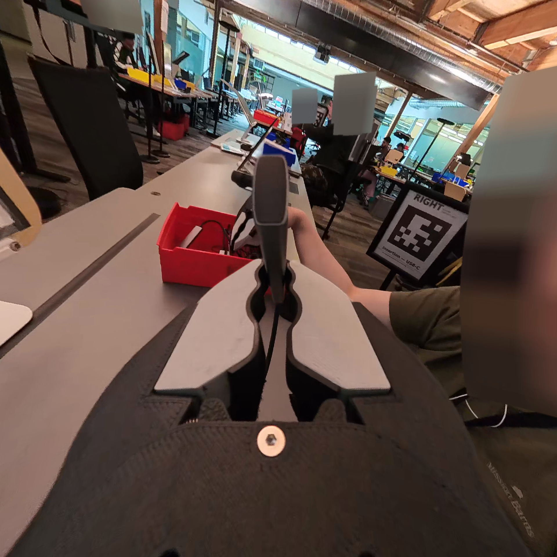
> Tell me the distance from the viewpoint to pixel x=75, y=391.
31.0 centimeters
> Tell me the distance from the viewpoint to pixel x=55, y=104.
69.1 centimeters
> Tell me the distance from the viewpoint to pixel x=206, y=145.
455.1 centimeters
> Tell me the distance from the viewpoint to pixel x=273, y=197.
7.3 centimeters
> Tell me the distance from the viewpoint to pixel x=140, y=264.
53.5 centimeters
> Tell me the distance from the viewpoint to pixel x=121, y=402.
6.1 centimeters
